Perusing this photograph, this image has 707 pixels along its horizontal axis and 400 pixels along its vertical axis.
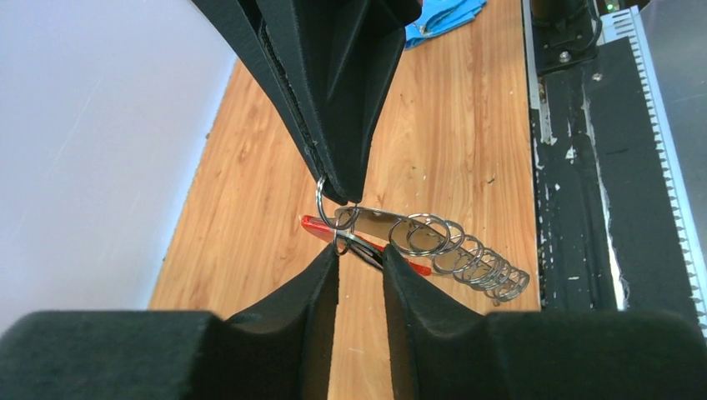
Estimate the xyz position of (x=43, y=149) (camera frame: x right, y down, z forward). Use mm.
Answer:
(-548, -94, 617)

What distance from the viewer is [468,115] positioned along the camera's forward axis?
509 millimetres

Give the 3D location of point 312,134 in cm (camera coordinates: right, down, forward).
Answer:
(-1.6, -2.3, 12.2)

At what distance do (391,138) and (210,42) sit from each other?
0.66 metres

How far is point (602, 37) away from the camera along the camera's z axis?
0.45 meters

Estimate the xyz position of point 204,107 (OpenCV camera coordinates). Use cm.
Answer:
(-38.9, -24.2, 89.8)

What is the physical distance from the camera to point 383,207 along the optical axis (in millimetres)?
516

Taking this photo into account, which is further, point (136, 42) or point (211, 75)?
point (211, 75)

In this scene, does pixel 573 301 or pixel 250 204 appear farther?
pixel 250 204

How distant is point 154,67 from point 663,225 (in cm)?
93.8

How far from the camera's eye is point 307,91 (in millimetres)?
117

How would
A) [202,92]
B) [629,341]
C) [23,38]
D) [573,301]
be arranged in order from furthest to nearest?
[202,92] > [23,38] > [573,301] > [629,341]

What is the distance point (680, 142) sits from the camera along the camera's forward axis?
36.0 centimetres

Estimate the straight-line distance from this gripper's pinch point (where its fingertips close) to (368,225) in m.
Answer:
0.01

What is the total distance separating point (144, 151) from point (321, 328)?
0.81 m

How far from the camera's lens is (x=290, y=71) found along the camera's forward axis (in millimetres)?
118

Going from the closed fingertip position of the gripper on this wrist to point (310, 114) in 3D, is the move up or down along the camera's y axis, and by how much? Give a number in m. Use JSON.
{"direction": "up", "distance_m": 0.048}

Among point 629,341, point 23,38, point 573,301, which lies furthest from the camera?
point 23,38

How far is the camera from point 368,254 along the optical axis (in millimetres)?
143

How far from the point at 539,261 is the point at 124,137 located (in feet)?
2.58

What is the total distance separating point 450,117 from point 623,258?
0.922 ft

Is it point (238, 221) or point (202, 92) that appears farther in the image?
point (202, 92)

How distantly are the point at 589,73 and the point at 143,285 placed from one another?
849 millimetres

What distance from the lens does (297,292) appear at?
0.09m

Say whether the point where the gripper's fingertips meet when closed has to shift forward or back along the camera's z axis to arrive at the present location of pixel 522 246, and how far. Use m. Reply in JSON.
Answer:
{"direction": "forward", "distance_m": 0.249}

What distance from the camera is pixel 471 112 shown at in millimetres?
508

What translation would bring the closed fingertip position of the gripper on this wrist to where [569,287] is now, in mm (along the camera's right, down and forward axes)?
(211, 65, 209)
